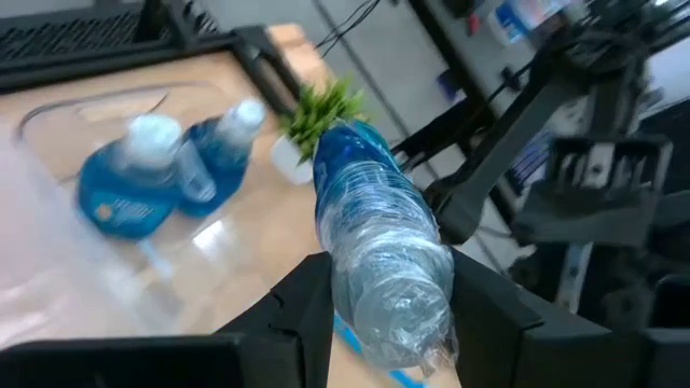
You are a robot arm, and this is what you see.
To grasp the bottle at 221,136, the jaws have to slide left.
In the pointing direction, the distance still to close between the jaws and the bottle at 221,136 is 18.9 cm.
